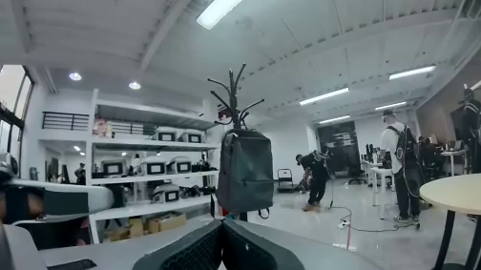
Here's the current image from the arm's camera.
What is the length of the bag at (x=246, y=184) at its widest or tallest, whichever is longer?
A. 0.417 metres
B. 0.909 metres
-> A
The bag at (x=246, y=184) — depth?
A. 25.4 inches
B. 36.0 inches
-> A
